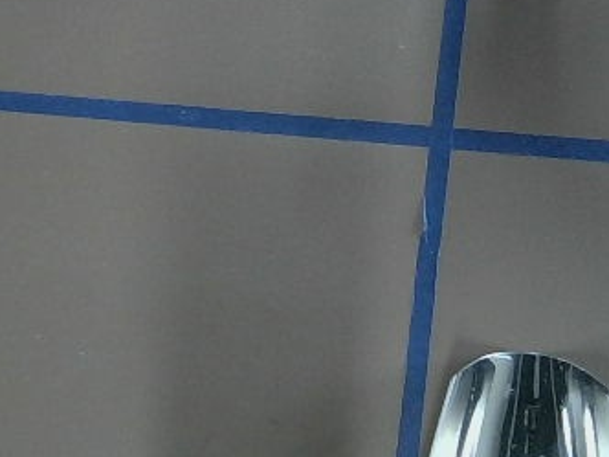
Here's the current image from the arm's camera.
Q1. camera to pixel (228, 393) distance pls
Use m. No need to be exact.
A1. 0.40m

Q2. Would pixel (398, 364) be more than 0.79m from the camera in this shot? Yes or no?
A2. No

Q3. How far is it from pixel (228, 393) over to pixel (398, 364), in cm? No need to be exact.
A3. 8cm

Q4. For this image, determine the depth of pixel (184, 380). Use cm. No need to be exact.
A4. 40cm

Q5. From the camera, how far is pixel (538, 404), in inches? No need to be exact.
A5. 14in

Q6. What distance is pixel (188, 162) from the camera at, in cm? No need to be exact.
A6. 41cm

